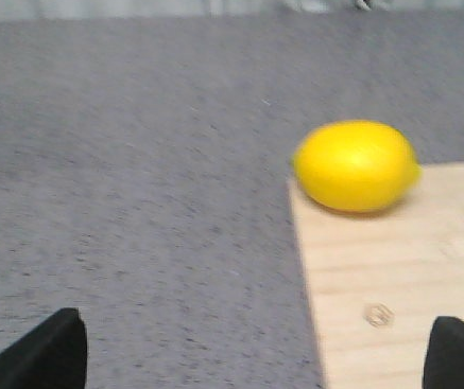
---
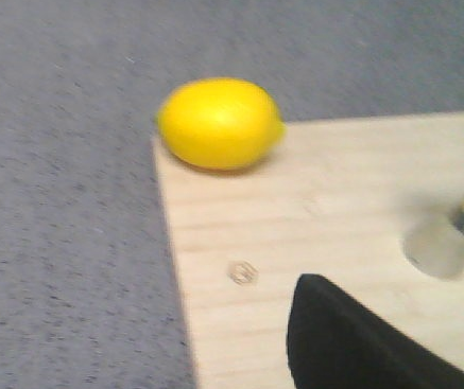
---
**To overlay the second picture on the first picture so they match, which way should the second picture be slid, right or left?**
Right

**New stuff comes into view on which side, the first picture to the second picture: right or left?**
Right

